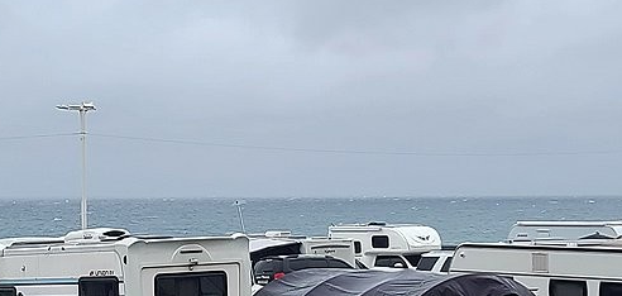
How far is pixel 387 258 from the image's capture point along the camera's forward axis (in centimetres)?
2552

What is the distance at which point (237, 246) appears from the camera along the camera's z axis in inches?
542

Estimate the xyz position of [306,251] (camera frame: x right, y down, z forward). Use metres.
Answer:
(-0.10, 2.37, 27.23)

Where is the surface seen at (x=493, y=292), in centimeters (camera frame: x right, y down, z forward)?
(221, 175, 1434)

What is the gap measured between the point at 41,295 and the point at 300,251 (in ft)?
33.3

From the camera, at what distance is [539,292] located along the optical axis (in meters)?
18.2

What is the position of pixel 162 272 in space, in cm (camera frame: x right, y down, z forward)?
(-166, 139, 1328)

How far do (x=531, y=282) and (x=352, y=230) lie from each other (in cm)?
930

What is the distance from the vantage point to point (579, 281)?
17.4 metres

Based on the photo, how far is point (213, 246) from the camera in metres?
13.7

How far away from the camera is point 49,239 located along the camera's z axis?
18.8 m

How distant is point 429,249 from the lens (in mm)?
26897

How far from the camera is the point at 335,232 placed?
91.1ft

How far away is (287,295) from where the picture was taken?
16252 mm
